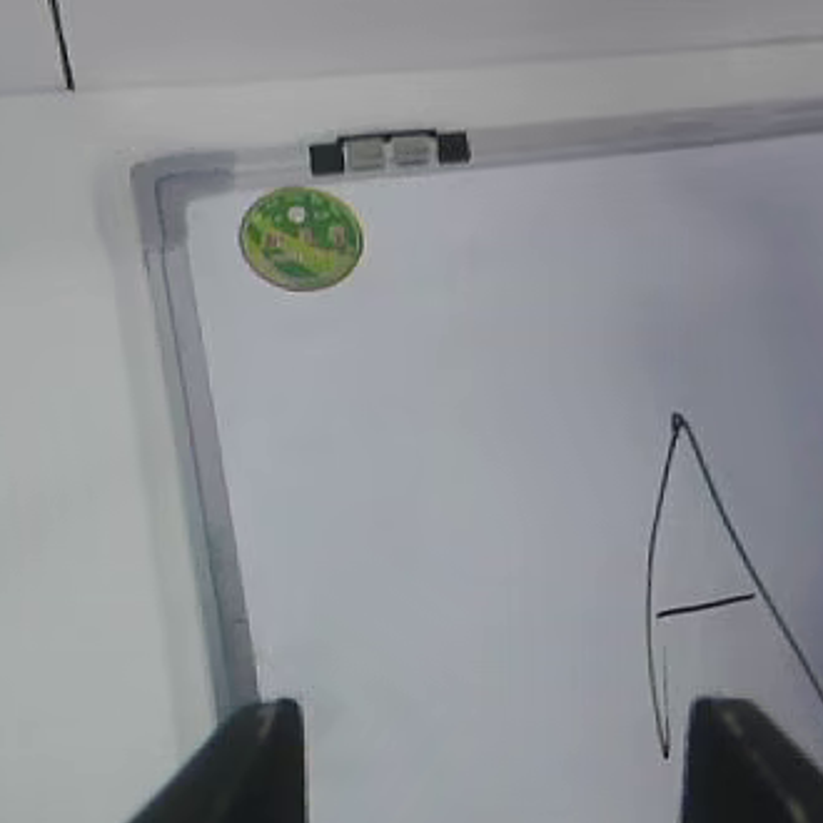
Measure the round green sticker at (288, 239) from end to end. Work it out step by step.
Actual span ~ 5.5 cm
Opposite edges: (240, 239), (362, 239)
Span in the image = 362 - 240 = 122 px
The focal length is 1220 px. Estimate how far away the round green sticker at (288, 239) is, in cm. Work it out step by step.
Depth = focal length * actual span / span in the image = 1220 * 5.5 / 122 = 55.0 cm
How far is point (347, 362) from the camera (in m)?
0.538
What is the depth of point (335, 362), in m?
0.537
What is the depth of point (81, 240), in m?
0.542
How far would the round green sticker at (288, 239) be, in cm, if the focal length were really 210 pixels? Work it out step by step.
Depth = focal length * actual span / span in the image = 210 * 5.5 / 122 = 9.5 cm
